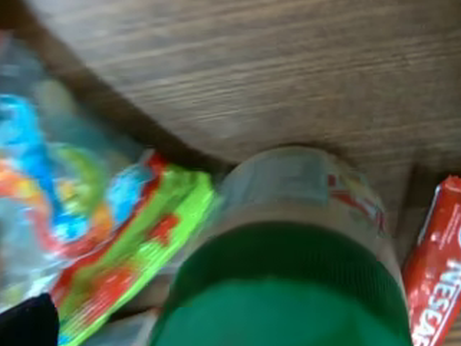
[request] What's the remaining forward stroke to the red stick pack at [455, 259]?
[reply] 6.7 cm
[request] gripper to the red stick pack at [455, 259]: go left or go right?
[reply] right
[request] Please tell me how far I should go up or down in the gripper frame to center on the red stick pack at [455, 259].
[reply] 3.6 cm down
